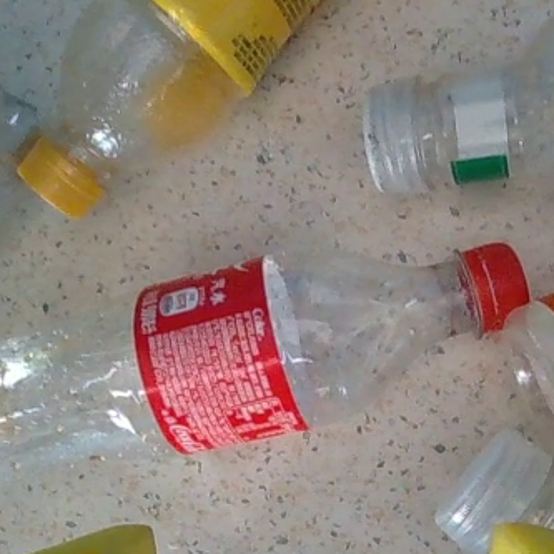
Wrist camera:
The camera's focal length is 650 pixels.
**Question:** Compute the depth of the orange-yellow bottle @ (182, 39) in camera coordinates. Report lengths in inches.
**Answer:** About 9 inches

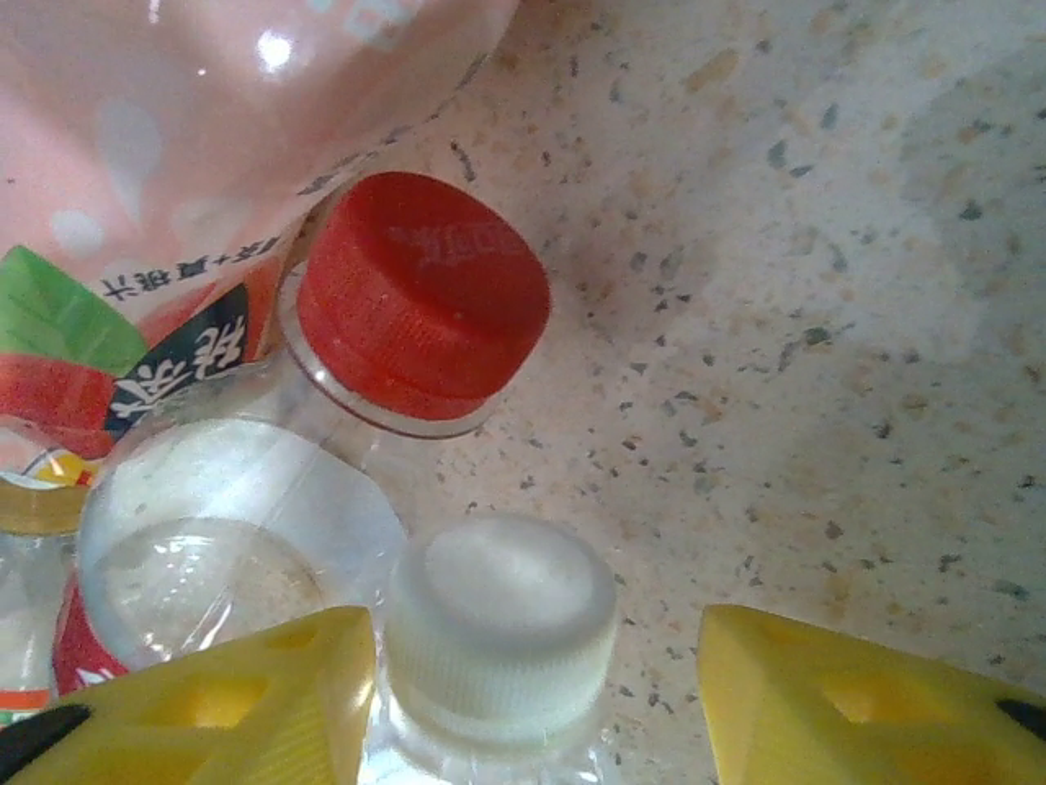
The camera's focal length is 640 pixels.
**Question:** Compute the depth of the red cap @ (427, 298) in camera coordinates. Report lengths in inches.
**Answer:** About 3 inches

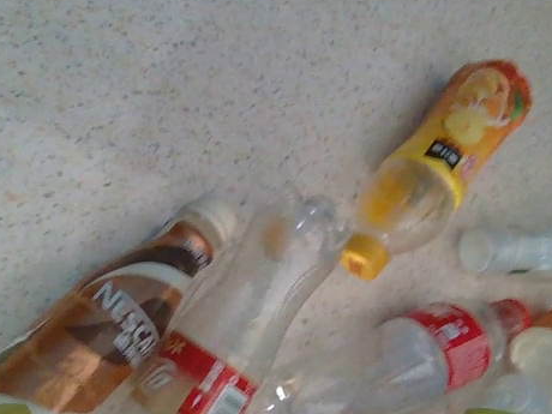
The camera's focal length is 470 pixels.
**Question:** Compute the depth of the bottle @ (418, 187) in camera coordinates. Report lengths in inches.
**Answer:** About 12 inches

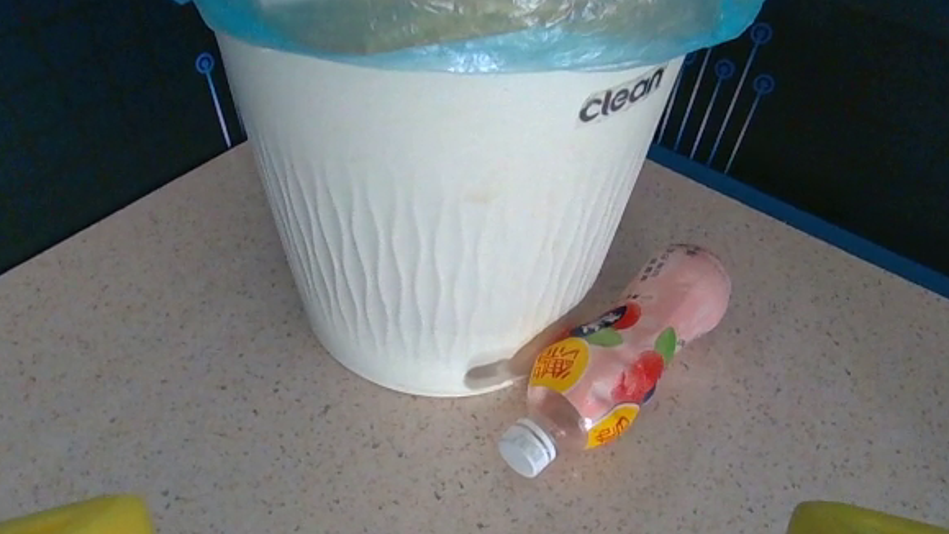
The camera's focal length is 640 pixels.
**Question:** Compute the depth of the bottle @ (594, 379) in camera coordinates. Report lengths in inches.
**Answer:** About 15 inches

